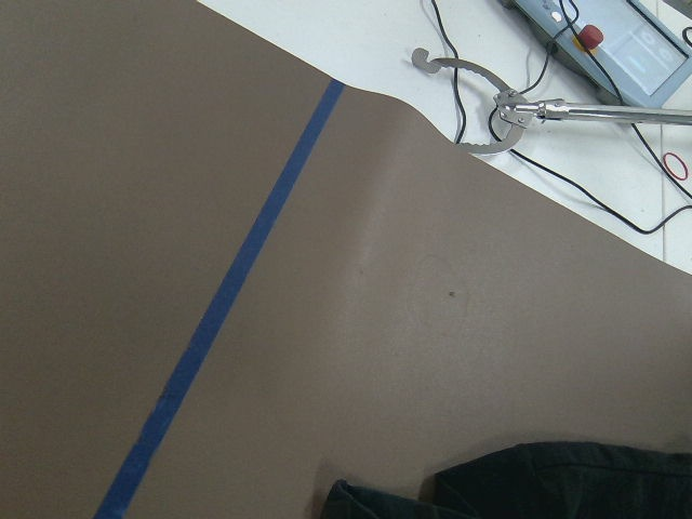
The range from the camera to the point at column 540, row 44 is 66 cm.
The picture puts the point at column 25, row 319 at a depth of 22 cm.
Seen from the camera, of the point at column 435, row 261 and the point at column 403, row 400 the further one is the point at column 435, row 261.
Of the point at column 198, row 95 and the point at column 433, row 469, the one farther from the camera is the point at column 198, row 95.
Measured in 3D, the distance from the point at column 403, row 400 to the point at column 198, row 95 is 22 cm.
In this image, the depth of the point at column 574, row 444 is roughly 29 cm.
